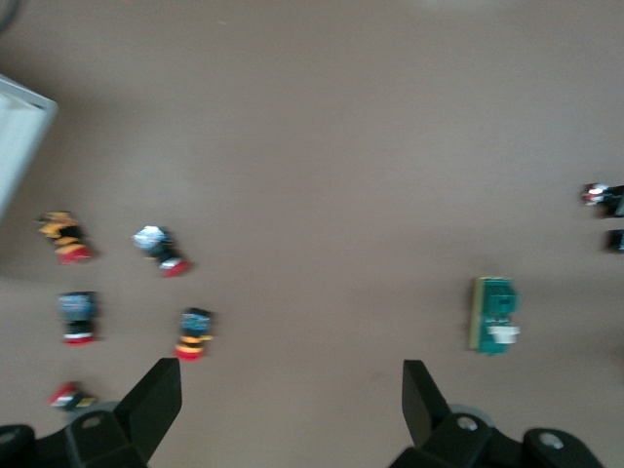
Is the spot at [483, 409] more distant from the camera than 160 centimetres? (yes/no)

no

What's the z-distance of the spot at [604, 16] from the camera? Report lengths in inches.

23.2 inches

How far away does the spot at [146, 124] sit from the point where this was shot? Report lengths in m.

0.564 metres

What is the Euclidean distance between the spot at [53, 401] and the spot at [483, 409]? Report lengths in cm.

71.0 centimetres

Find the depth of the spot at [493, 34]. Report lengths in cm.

58.3 centimetres

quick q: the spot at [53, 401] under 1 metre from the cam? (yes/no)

yes

